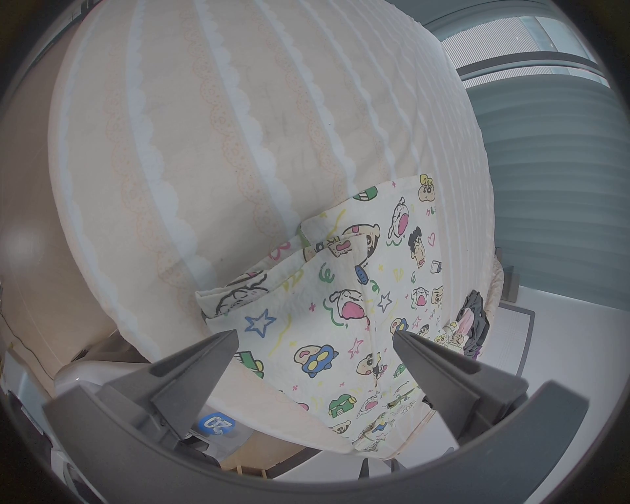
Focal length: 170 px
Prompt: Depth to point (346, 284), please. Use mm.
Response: 164 millimetres

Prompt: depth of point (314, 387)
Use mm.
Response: 163 millimetres

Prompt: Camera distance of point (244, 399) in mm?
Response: 130 millimetres

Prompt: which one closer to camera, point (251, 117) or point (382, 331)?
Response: Point (251, 117)

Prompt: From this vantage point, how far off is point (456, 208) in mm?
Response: 332 millimetres

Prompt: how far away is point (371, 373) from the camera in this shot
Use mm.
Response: 210 millimetres

